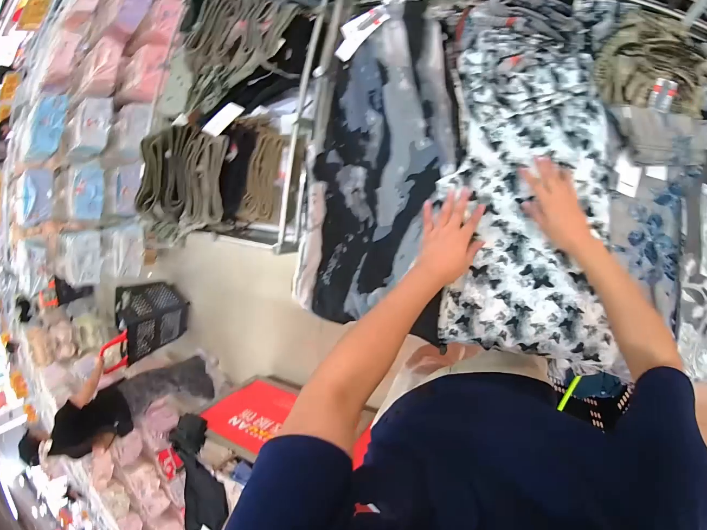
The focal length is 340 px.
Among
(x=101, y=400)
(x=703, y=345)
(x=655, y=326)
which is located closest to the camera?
(x=655, y=326)

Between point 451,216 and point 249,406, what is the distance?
1.59 metres

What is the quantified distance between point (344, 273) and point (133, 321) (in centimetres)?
199.9

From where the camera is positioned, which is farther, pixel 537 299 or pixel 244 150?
pixel 244 150

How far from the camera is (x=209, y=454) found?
3.757 ft

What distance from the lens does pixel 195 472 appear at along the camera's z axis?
113.3cm

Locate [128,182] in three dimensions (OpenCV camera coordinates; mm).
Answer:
(-1485, -554, 1773)

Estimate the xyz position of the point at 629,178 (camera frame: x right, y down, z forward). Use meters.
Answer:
(0.498, -0.174, 0.445)

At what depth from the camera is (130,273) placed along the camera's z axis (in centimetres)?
186.9

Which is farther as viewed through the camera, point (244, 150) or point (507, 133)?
point (244, 150)

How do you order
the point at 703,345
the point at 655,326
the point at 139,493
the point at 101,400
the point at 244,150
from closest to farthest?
the point at 655,326
the point at 703,345
the point at 244,150
the point at 101,400
the point at 139,493

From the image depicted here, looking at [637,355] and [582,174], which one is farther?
[582,174]

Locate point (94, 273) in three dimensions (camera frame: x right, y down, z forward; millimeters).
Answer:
(-1756, 12, 1749)

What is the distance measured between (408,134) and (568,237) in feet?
1.12

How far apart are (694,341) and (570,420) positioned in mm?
374

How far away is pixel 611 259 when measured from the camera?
37.1 cm

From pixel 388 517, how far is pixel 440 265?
38.3 cm

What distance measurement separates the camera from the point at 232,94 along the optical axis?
2.627 feet

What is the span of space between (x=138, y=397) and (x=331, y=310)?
1605 millimetres

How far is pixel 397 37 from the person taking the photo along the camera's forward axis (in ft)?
1.67

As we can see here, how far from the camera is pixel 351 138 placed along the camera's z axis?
632mm

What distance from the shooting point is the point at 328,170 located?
657mm

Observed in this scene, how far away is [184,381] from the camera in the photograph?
1933mm
